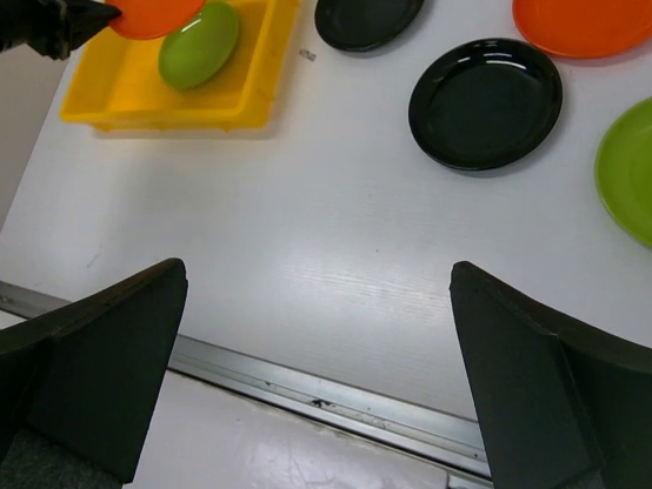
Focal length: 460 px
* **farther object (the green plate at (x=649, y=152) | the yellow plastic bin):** The yellow plastic bin.
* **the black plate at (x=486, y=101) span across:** 15 cm.
